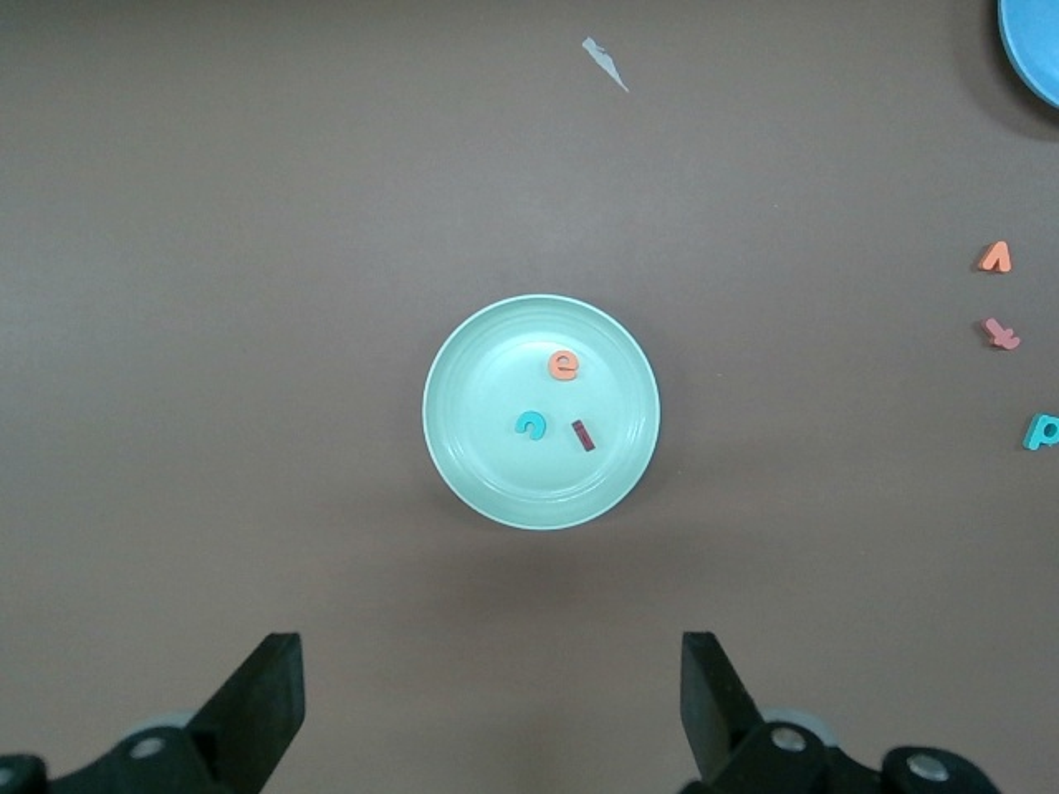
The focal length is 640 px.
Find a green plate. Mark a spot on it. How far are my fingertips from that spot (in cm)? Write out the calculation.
Where the fingertips would meet: at (494, 646), depth ≈ 16.4 cm
Green plate: at (490, 376), depth ≈ 55.1 cm
Ahead = object depth − fingertip depth = 55.1 − 16.4 = 38.7 cm
Right of the fingertips ≈ -2.7 cm
Down from the fingertips ≈ -8.6 cm
Distance = √(ahead² + right² + down²) = √(38.7² + (-2.7)² + (-8.6)²) = 39.7 cm
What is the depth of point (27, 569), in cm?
59.3
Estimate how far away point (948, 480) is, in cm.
55.1
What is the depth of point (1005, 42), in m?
0.50
